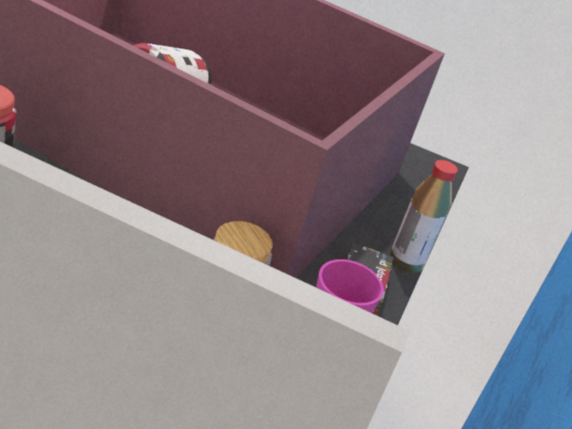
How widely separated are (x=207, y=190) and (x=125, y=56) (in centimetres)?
19.6

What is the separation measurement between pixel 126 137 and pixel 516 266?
1.733 meters

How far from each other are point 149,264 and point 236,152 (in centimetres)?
50.2

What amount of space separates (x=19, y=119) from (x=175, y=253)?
75.3 cm

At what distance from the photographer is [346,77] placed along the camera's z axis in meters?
1.339

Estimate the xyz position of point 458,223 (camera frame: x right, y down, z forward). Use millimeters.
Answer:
(543, 27, 2659)

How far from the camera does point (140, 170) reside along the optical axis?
3.621ft

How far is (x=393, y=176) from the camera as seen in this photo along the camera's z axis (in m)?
1.357

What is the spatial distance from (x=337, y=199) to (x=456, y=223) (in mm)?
1623

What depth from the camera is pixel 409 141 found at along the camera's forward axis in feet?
4.389

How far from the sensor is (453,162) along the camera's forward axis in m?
1.455

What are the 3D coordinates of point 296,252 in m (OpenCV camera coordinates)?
(0.013, 0.047, 1.044)

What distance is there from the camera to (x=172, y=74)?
3.309 ft

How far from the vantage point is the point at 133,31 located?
1508 mm

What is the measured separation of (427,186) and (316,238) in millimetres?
163

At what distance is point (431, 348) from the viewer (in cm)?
215.8

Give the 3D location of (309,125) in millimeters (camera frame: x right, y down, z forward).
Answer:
(39, -151, 1411)

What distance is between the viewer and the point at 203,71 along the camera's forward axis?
3.869 ft
